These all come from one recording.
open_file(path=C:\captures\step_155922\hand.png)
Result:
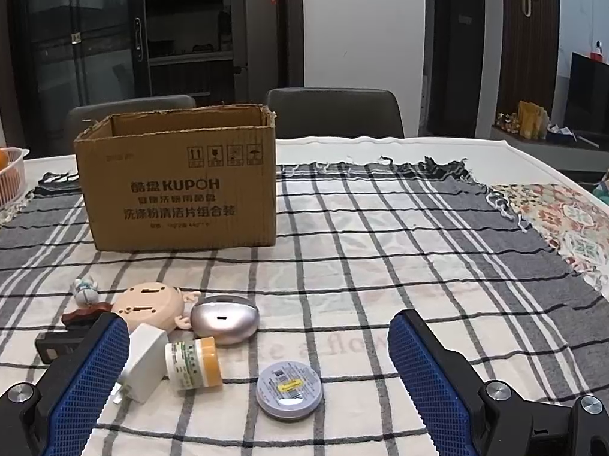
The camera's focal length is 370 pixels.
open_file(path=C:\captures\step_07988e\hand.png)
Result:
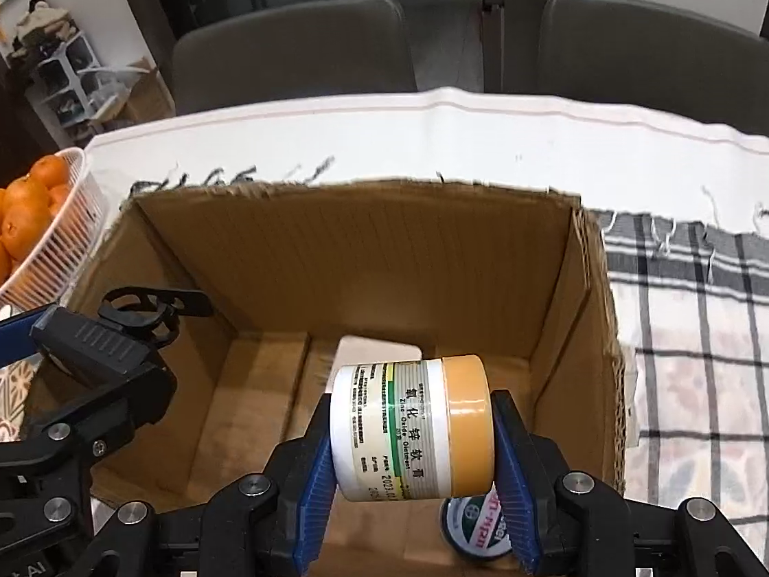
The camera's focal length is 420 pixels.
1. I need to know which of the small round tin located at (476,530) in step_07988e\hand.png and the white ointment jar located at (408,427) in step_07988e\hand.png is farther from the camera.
small round tin
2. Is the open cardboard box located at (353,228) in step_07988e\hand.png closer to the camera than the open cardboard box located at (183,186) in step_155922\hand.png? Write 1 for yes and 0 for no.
1
